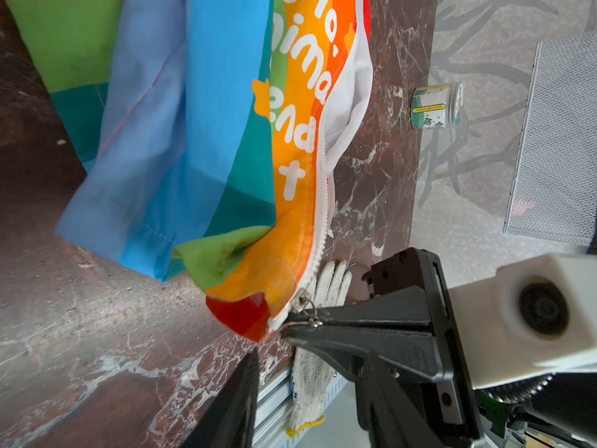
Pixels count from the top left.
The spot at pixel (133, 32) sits 4.9 inches from the camera.
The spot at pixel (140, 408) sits 7.6 inches from the camera.
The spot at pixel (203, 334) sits 8.8 inches from the camera.
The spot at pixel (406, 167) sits 22.2 inches from the camera.
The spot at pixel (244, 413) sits 3.1 inches from the camera.
